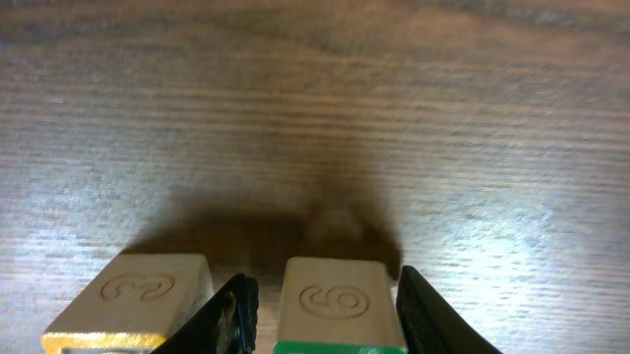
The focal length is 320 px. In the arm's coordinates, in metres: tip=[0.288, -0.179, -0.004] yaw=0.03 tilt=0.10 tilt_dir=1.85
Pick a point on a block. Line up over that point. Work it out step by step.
Block: at (338, 320)
Spot straight below the gripper: (313, 276)
Error right in the picture ~ 0.007 m
Error up in the picture ~ 0.006 m (measured in the arm's xy plane; from this camera angle, the point appears below the landing spot)
Picture right, in the arm's axes = (cos(yaw), sin(yaw)) = (cos(0.03), sin(0.03)) = (1.000, 0.030)
Picture up, in the arm's axes = (-sin(yaw), cos(yaw)) = (-0.030, 1.000)
Move = error right * picture right + error up * picture up = 0.007 * (1.000, 0.030) + 0.006 * (-0.030, 1.000) = (0.007, 0.006) m
New position = tip + move = (0.288, -0.179) + (0.007, 0.006) = (0.295, -0.173) m
Length of the move = sqrt(0.007**2 + 0.006**2) = 0.009 m
Lined up before moving (within 0.02 m)? 0.009 < 0.02, so yes
